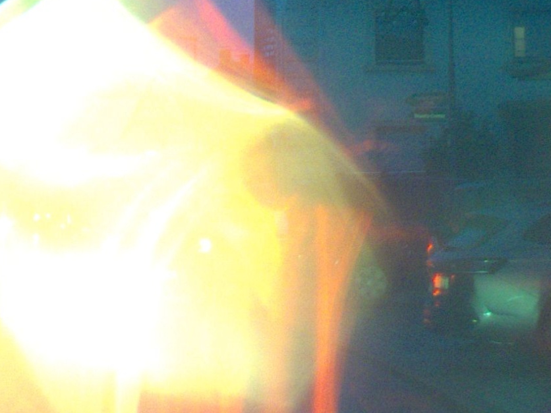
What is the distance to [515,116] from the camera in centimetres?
5072

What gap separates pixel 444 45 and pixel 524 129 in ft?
8.54

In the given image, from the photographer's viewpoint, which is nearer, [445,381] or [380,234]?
[445,381]

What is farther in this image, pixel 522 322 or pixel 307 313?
pixel 307 313

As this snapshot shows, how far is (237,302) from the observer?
31.9 metres

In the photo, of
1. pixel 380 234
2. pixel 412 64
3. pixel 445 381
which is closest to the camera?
pixel 445 381

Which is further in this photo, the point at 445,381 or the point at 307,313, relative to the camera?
the point at 307,313

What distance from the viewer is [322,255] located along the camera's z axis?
3095cm

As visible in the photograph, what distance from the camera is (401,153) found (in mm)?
50771

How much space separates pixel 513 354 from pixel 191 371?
13441mm

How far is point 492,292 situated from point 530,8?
32471 mm

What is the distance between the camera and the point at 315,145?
50639 mm

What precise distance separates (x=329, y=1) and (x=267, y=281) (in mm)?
19407

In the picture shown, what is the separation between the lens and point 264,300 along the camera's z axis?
32075 mm

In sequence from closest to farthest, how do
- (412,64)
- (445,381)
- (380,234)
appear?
(445,381), (380,234), (412,64)

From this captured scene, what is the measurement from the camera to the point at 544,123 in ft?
167

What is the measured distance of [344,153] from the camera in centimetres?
5059

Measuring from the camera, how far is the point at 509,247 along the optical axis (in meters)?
19.0

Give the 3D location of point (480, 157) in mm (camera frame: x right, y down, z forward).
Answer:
(4402, -1046, 48505)

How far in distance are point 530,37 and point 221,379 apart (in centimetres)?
2085

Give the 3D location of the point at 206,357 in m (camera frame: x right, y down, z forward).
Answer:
(-0.97, 2.13, 31.96)

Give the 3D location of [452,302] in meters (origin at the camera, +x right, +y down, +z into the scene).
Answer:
(1.51, 0.81, 19.19)

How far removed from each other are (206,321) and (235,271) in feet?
2.70
